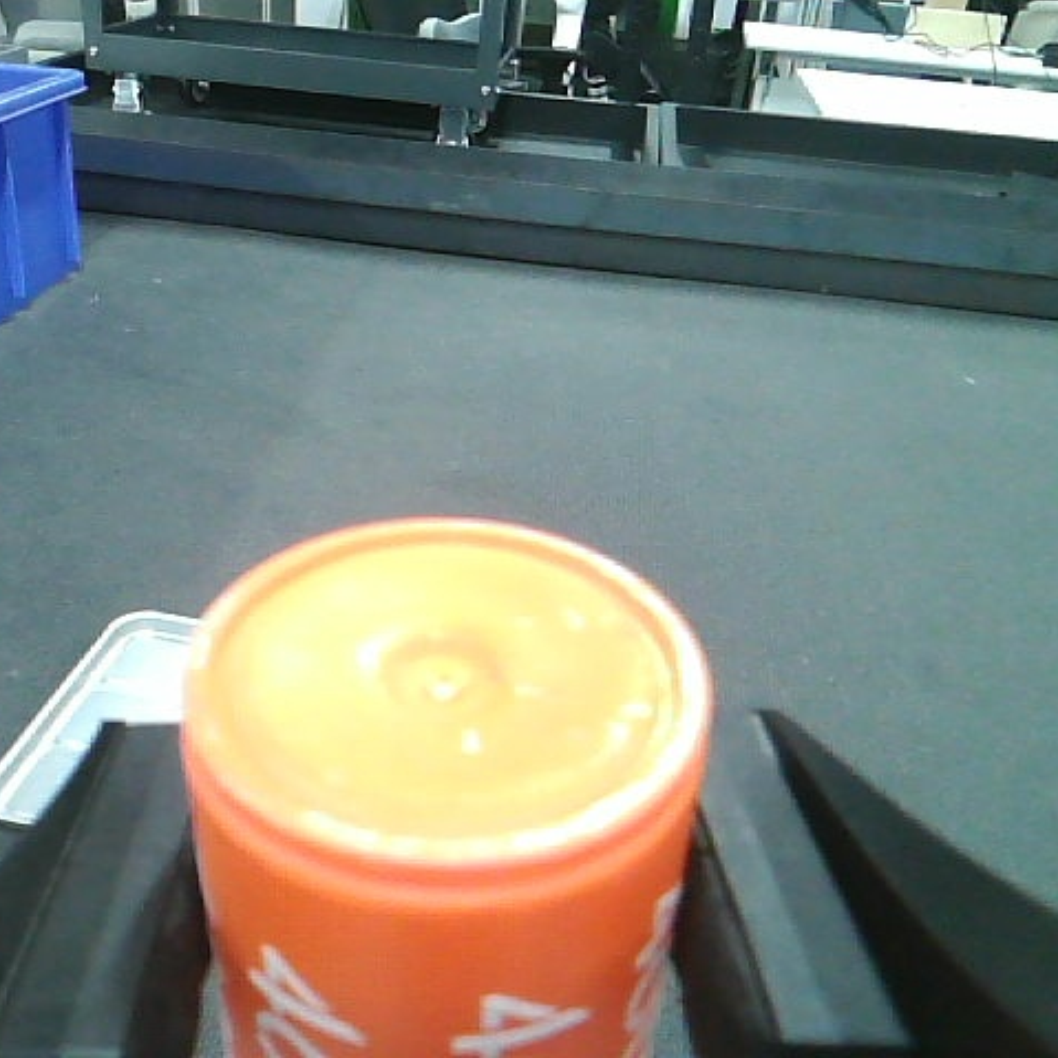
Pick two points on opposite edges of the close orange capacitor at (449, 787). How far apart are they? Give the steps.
True size ≈ 4.0 cm
Endpoints: (188, 787), (701, 787)
Size in pixels = 701 − 188 = 513 px
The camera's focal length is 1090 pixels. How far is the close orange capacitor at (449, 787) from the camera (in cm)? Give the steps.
Depth = focal length × true size ÷ size in pixels = 1090 × 4.0 ÷ 513 = 8.5 cm
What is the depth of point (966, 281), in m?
1.040
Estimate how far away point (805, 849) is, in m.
0.094
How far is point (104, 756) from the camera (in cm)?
10.7
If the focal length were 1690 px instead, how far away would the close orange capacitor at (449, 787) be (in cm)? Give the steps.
Depth = focal length × true size ÷ size in pixels = 1690 × 4.0 ÷ 513 = 13.2 cm
